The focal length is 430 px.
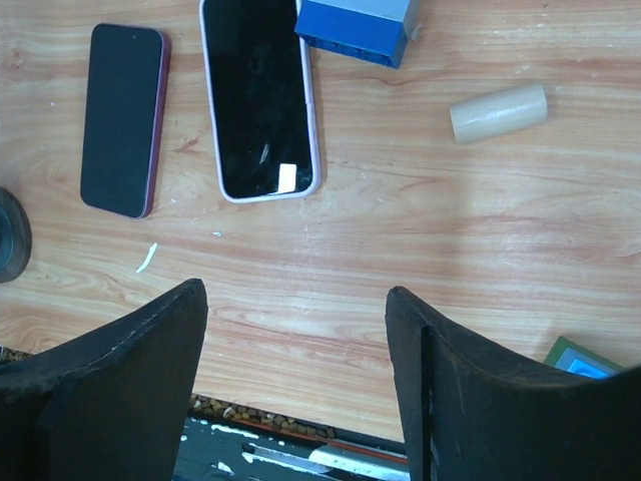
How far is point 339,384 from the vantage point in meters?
0.317

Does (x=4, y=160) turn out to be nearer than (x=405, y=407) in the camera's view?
No

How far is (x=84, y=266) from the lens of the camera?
14.85 inches

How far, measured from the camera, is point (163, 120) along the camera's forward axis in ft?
1.097

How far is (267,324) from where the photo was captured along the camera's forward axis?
32.9cm

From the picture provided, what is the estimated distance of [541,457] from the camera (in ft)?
0.179

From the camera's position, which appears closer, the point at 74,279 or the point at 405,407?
the point at 405,407

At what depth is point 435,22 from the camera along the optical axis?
0.878 ft

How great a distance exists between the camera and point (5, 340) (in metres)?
0.420

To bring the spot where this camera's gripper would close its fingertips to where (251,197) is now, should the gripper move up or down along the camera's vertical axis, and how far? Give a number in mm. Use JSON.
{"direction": "up", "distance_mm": 48}

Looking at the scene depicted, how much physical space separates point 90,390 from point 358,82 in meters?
0.259

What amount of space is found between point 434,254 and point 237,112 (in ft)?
0.547

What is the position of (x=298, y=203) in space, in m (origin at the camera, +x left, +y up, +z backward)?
(0.016, 0.026, -0.309)

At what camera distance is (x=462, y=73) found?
10.50 inches

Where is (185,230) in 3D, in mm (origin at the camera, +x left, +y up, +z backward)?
(108, 8, -341)

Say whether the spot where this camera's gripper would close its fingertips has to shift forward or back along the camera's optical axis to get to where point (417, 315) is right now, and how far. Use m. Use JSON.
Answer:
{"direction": "back", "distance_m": 0.039}

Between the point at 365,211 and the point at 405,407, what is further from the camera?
the point at 365,211

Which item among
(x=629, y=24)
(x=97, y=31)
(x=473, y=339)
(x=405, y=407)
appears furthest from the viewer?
(x=97, y=31)

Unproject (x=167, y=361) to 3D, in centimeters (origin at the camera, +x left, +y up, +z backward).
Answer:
(3.9, -3.1, -10.9)

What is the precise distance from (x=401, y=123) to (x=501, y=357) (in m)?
0.221

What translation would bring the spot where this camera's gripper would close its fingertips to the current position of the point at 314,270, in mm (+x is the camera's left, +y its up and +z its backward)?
(-5, -4, -163)

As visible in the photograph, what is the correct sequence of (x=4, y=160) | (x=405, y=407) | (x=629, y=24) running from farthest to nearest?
(x=4, y=160)
(x=629, y=24)
(x=405, y=407)

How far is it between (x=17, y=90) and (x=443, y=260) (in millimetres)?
393

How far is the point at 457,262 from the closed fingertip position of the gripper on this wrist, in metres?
0.165

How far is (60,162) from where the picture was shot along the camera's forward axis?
14.60 inches

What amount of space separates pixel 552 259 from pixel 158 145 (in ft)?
0.961

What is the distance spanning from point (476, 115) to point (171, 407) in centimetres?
21.8
